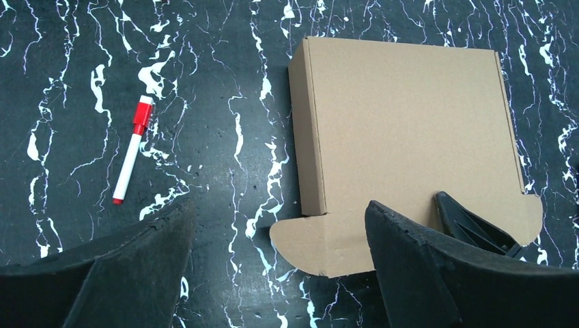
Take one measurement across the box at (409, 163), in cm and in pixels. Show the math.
Physical size ≈ 26.9 cm
Endpoints: (296, 155), (520, 171)
Size in pixels = √((520 − 296)² + (171 − 155)²) = 225 px
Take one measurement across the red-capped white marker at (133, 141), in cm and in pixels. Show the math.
Physical size ≈ 11.2 cm
Endpoints: (115, 204), (148, 96)
Size in pixels = √((148 − 115)² + (204 − 96)²) = 113 px
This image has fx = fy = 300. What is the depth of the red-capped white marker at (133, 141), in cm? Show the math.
Depth = focal length × physical size / size in pixels = 300 × 11.2 / 113 = 29.7 cm
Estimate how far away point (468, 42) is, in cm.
44.3
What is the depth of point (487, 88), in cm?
35.4
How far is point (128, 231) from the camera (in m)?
0.10
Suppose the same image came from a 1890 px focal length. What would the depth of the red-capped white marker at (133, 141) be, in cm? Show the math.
Depth = focal length × physical size / size in pixels = 1890 × 11.2 / 113 = 187.3 cm
